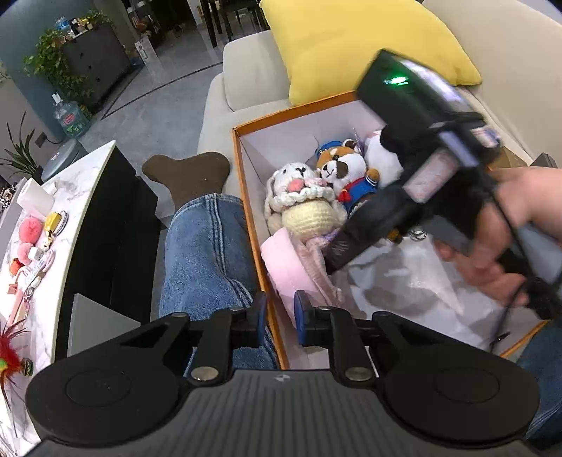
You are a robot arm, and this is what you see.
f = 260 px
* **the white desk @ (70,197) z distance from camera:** 47.2 cm.
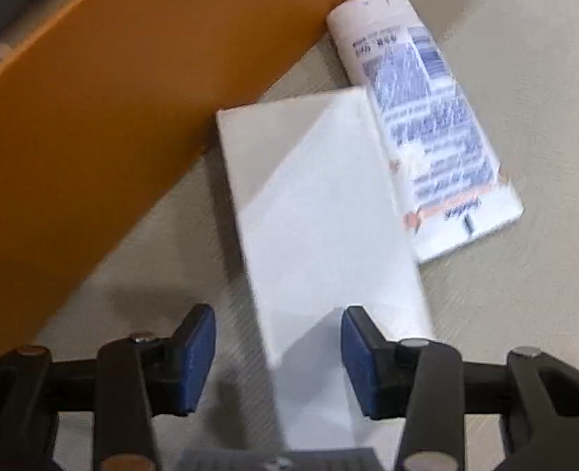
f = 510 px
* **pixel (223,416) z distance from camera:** 18.6 cm.
